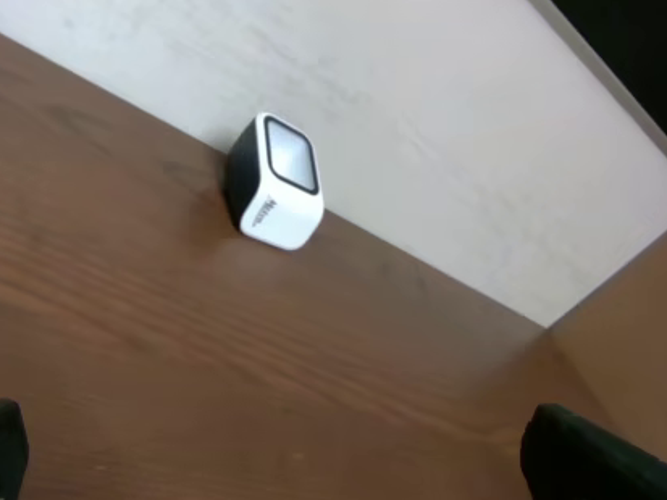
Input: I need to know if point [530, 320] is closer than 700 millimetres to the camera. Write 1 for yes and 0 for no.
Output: 0
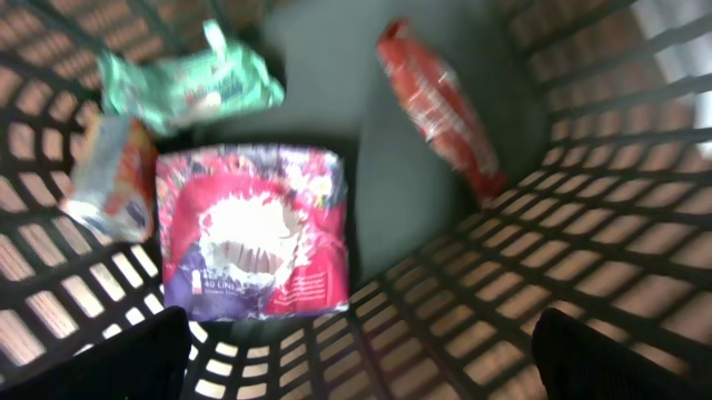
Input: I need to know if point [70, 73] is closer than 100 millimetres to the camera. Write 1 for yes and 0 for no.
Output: 0
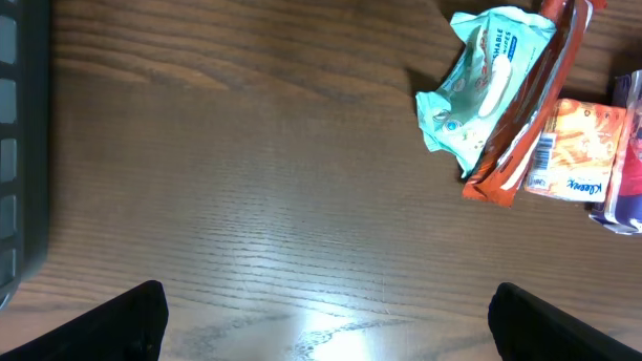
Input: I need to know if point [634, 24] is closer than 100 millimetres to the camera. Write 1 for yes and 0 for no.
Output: 0
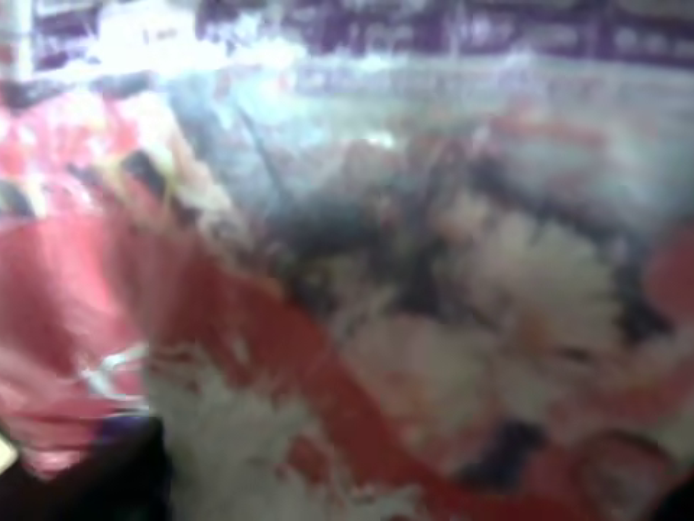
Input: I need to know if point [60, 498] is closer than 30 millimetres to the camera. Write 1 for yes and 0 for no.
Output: 0
